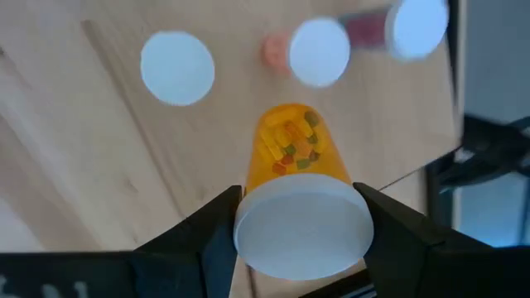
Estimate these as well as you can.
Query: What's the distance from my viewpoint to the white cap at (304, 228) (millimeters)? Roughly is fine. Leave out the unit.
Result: 83
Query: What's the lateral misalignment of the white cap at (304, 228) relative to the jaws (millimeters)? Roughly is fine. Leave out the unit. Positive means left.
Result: -1
